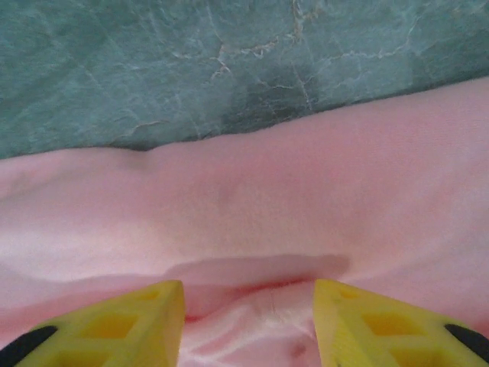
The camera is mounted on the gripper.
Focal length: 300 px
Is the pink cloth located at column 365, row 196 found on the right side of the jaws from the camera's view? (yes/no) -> Yes
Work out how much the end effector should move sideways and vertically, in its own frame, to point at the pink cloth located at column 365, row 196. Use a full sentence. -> Aligning the claw with the pink cloth located at column 365, row 196 in the gripper's frame takes 1.6 inches right and 0.9 inches up.
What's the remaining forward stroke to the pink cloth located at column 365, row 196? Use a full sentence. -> In the pointing direction, the distance still to close between the jaws and the pink cloth located at column 365, row 196 is 0.8 inches.
